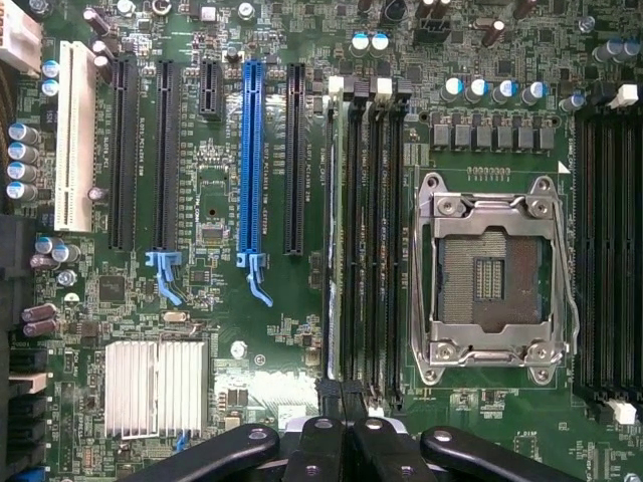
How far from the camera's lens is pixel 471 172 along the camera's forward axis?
0.638 ft

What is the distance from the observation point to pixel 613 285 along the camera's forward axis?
0.196 meters

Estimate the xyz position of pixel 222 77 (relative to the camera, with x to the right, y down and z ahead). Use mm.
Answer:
(-48, -82, 193)

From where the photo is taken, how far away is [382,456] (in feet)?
0.274

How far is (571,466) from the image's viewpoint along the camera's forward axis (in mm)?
194

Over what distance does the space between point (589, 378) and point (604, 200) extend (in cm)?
8.8

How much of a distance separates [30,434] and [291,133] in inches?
7.25

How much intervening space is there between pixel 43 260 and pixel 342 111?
0.152 metres

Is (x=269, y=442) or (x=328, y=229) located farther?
(x=328, y=229)

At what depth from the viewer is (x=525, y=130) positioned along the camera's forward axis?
190 mm

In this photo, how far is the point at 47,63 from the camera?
18.1 centimetres

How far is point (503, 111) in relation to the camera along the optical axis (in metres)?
0.196

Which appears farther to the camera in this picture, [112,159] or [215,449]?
[112,159]

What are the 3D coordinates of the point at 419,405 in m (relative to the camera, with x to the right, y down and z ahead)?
(0.048, 0.078, 0.192)

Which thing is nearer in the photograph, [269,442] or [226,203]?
[269,442]

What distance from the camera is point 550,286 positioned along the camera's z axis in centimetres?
19.3

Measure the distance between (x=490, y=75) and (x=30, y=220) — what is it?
0.232m

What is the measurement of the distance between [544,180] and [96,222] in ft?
0.723

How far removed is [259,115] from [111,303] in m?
0.114

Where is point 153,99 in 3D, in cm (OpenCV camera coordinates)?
(-8.1, -7.1, 19.0)

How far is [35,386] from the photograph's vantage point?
7.10 inches
